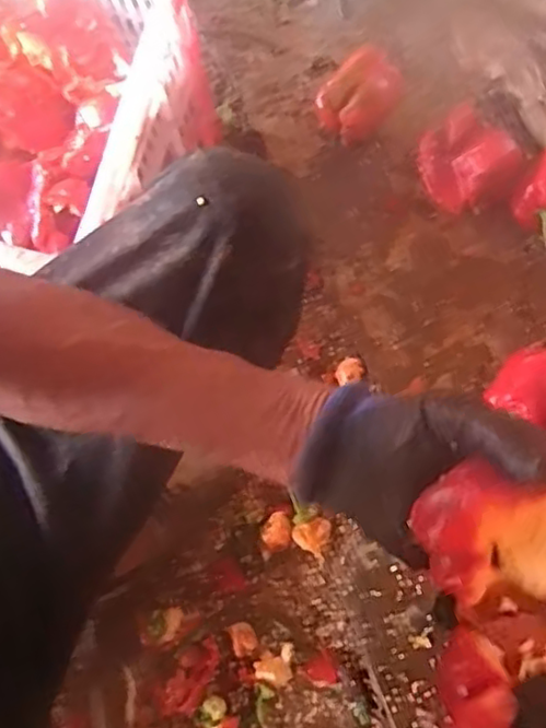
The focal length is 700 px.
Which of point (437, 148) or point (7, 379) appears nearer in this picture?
point (7, 379)

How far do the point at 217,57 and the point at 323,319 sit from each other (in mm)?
428

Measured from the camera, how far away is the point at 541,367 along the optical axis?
2.461 ft

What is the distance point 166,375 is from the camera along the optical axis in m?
0.382

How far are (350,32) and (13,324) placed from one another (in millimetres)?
851

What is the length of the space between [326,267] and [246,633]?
17.22 inches

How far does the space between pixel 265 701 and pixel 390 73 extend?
2.545 feet

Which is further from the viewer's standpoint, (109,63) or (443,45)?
(443,45)

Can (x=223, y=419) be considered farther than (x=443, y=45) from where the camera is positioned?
No

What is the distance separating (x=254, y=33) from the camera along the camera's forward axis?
1.023 meters

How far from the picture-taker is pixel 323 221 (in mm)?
896

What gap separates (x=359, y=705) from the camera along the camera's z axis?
0.734m

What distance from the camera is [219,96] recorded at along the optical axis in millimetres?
1007

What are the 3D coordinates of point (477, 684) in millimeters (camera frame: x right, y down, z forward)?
(83, 131, 282)

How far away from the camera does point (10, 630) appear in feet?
1.488

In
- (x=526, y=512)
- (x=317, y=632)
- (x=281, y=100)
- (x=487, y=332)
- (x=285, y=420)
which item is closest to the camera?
(x=526, y=512)

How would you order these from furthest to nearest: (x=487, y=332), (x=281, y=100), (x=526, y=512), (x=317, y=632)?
1. (x=281, y=100)
2. (x=487, y=332)
3. (x=317, y=632)
4. (x=526, y=512)

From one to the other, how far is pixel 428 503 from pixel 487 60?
861 mm

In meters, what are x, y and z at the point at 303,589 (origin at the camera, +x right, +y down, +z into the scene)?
(0.034, 0.251, 0.777)

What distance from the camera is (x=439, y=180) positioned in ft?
2.930

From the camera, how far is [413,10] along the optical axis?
104.4 cm

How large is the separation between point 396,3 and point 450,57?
0.438ft

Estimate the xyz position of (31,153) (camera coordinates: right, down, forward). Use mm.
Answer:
(-254, -222, 752)
